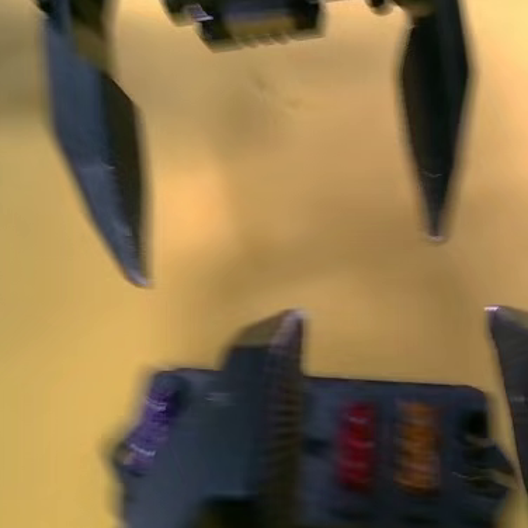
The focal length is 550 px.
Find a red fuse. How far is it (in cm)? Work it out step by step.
Pixel: (355, 455)
Endpoints: (355, 490), (357, 403)
Size in the image = sqrt((357 - 355)**2 + (490 - 403)**2) = 87 px
Physical size ~ 2.1 cm
Depth = focal length * physical size / size in the image = 550 * 2.1 / 87 = 13.3 cm
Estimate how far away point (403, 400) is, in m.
0.144
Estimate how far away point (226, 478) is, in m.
0.061
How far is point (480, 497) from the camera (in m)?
0.133
